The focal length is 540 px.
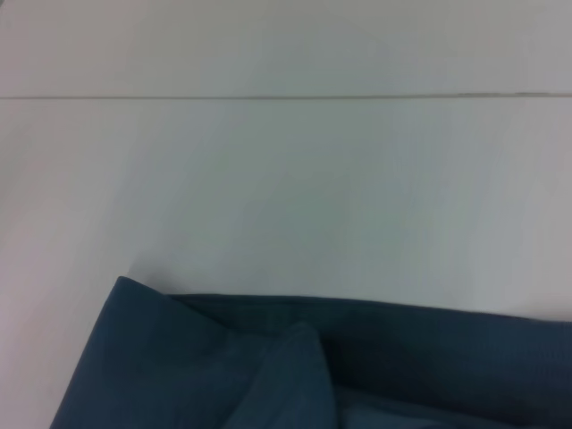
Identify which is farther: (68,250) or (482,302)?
(68,250)

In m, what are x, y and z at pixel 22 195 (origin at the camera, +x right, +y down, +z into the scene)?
(-0.221, -0.018, 0.451)

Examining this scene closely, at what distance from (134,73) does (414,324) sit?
1.096 feet

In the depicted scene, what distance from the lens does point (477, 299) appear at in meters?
0.261

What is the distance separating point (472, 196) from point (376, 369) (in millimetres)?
105

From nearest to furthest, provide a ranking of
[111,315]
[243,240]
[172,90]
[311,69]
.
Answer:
[111,315] < [243,240] < [311,69] < [172,90]

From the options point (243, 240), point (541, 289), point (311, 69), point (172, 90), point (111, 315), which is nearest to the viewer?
point (541, 289)

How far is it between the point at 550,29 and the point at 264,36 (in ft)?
0.667

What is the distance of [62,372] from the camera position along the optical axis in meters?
0.345

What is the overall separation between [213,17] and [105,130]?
0.429 ft

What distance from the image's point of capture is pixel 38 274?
1.304ft

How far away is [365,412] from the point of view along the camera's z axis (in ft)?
0.788

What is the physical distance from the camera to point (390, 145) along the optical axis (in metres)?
0.326

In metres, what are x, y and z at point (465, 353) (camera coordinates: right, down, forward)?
(0.078, 0.061, 0.244)

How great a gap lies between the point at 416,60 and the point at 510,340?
190 mm

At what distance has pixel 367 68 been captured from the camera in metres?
0.363

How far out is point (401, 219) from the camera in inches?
11.77

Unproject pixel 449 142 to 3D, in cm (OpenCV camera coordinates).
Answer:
(9.0, -4.2, 31.0)

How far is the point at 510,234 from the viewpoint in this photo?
0.888 ft

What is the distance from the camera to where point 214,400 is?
0.913ft

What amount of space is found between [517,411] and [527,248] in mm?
78

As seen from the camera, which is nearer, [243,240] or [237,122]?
[243,240]

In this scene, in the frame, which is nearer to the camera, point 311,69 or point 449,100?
point 449,100
